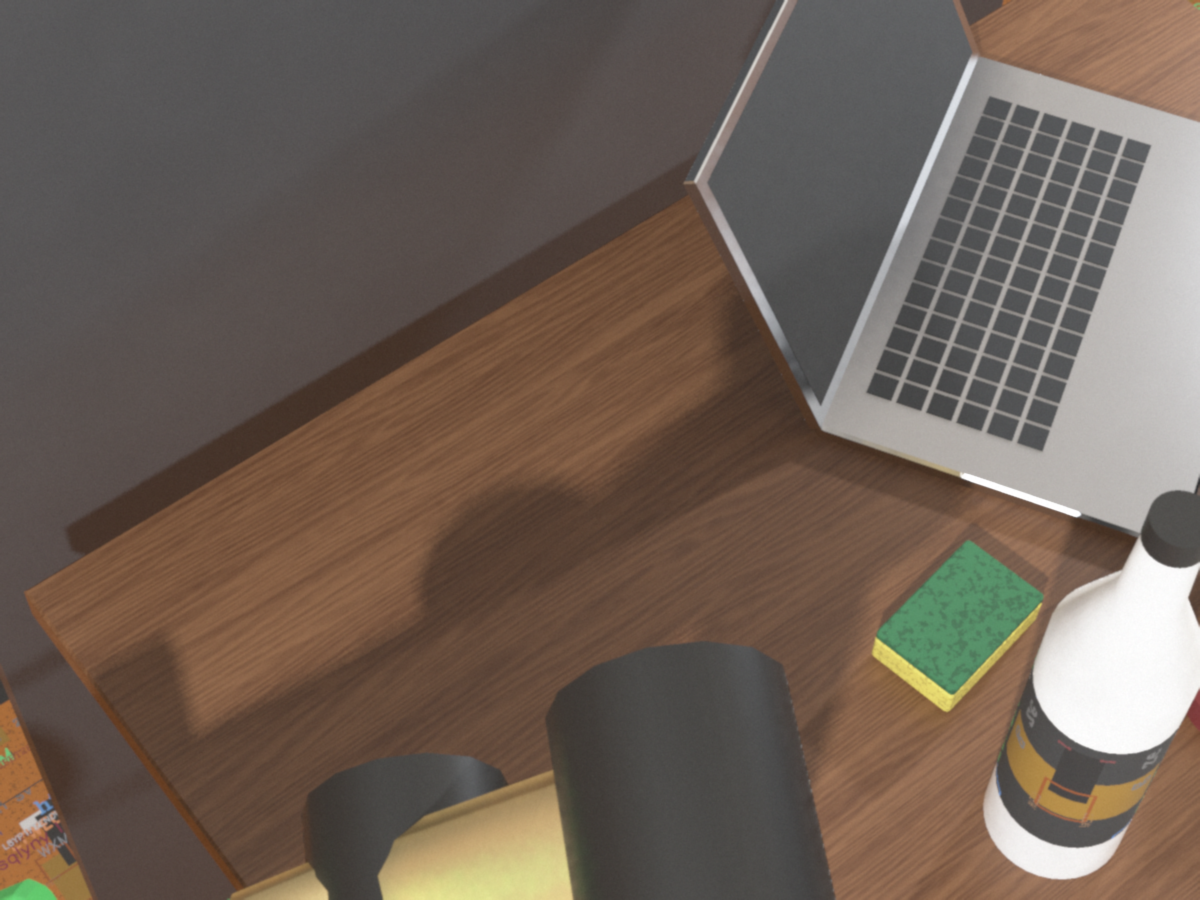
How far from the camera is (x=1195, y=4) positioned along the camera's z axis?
2802mm

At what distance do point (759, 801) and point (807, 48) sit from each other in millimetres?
680

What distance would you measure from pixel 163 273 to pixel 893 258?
454 mm

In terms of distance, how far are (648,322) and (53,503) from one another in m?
0.389

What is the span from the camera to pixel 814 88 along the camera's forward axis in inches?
52.52

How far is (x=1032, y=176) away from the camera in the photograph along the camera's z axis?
1471 millimetres

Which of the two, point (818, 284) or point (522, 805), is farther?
point (818, 284)

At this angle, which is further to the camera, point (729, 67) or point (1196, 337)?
point (729, 67)

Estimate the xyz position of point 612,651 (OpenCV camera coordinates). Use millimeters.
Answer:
(7, 114, 1283)

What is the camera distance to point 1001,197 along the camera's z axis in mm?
1461

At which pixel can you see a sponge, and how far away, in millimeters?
[957,625], 1267 millimeters

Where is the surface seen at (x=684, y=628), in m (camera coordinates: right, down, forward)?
(0.048, 0.102, 1.292)

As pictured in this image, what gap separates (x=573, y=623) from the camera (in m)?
1.292

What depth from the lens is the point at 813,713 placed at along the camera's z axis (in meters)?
1.264

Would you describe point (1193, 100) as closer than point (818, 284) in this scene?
No

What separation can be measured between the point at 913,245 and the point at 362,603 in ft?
1.392

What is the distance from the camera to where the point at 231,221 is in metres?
1.335

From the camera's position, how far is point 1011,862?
121.6 cm
